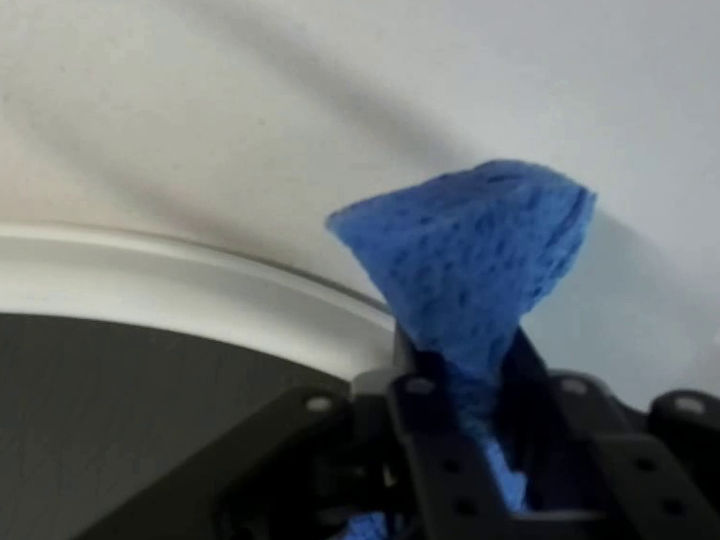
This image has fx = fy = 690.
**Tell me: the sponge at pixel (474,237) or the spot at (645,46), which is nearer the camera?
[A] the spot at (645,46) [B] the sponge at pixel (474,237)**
[B]

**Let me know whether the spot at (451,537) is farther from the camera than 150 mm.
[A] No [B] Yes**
[A]

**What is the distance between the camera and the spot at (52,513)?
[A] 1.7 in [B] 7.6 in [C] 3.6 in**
[B]

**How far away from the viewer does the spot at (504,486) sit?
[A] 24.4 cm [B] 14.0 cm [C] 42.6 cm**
[B]

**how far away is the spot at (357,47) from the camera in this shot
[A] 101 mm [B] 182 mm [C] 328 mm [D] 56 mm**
[B]

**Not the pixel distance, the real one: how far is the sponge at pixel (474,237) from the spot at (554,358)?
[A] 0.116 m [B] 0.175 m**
[A]

